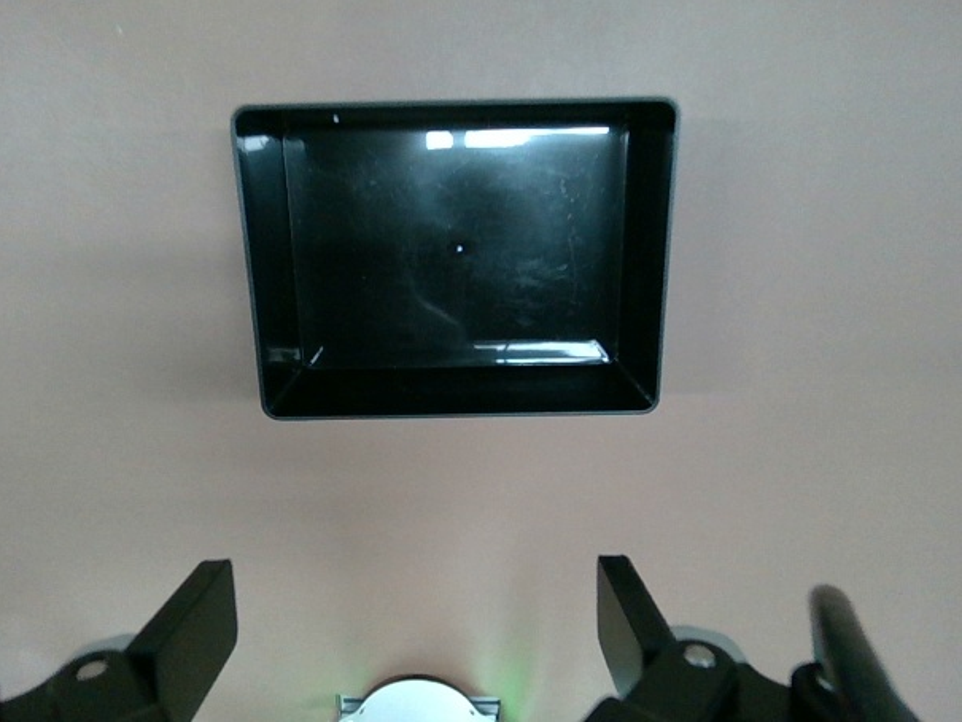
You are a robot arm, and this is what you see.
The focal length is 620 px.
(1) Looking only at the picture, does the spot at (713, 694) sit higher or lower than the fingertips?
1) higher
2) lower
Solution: 2) lower
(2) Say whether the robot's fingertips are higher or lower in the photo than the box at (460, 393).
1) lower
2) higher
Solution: 1) lower
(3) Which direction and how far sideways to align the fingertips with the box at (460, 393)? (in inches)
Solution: 0.7 in right.
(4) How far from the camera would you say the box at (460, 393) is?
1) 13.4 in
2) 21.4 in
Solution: 2) 21.4 in
